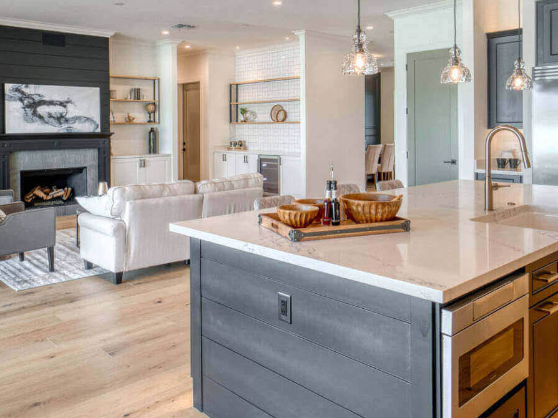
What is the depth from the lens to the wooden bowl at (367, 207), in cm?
228.7
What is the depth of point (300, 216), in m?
2.195
